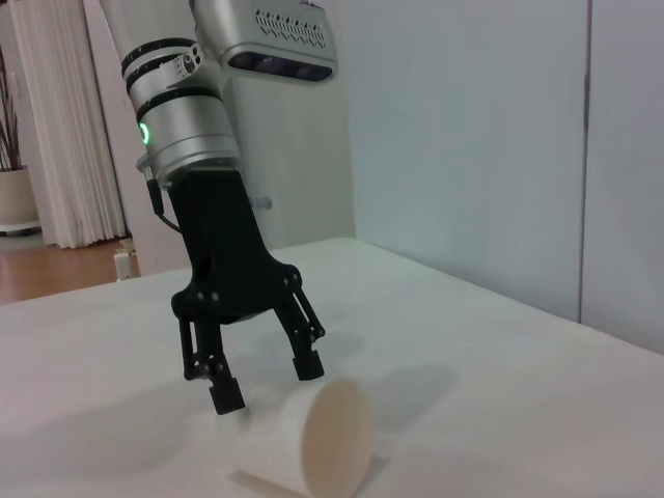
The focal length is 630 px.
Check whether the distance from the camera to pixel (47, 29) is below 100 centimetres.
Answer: nope
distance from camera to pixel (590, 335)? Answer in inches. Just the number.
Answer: 22.1
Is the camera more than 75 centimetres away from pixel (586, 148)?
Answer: nope
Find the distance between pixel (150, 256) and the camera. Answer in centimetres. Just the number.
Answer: 208.4
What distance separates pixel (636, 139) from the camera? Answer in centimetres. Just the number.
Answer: 50.0
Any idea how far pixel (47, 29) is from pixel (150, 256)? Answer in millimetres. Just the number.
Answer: 1204
